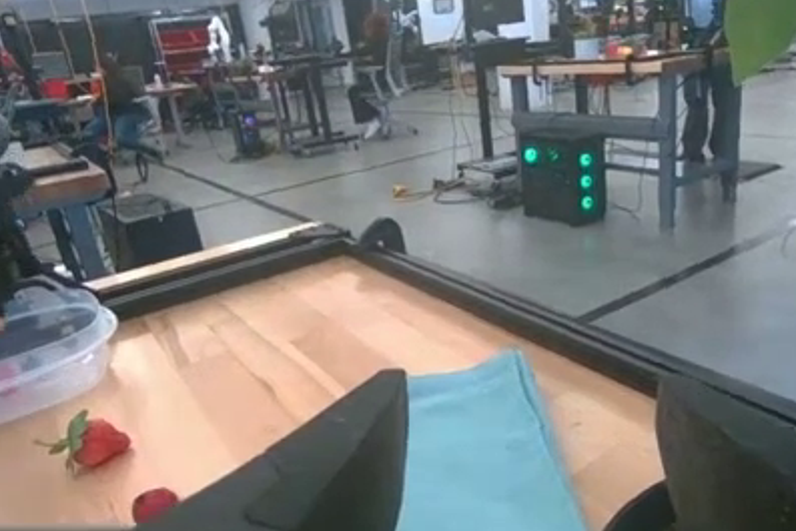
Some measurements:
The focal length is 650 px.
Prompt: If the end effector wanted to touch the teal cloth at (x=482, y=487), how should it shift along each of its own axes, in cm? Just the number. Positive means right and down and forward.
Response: (-0.6, 16.5, 20.7)

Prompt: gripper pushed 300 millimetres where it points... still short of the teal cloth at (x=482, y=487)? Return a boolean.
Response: false

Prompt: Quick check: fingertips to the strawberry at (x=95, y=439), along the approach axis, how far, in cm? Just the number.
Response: 28.8

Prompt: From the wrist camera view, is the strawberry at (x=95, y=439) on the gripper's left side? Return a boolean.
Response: true

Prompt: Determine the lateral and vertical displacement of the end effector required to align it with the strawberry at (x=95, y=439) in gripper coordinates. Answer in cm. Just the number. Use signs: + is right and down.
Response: (-27.1, 18.7)

